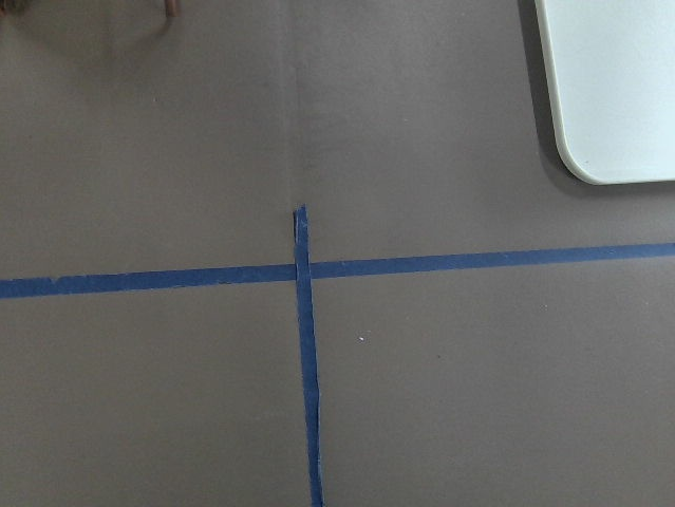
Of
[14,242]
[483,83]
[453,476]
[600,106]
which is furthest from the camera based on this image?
[600,106]

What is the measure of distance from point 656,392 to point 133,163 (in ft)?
1.281

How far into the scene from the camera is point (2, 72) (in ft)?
0.869

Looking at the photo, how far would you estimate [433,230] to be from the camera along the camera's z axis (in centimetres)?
32.4

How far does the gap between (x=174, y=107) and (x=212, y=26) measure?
5.7cm

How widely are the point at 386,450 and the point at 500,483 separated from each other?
8.3cm

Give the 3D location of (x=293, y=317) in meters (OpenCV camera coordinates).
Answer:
(-0.026, 0.038, 0.293)

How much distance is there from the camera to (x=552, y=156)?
0.356 m

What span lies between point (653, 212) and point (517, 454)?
21.2 cm

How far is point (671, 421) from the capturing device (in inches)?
14.19

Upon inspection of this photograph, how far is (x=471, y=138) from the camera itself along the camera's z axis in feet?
1.112

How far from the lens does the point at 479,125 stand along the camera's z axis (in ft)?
1.121

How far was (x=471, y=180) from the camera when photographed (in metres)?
0.336

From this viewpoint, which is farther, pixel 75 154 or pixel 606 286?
pixel 606 286

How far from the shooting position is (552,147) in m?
0.357

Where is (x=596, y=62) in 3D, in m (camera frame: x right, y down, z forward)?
(0.197, -0.145, 0.374)

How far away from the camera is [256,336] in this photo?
0.286 m

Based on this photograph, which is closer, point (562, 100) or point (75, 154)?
point (75, 154)

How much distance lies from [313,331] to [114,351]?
0.110m

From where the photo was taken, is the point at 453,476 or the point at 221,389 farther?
the point at 453,476

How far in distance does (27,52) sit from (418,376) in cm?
29.4

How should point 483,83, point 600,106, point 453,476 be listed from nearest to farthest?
point 453,476 → point 483,83 → point 600,106

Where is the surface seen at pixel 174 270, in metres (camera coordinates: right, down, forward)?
(-0.092, 0.010, 0.278)
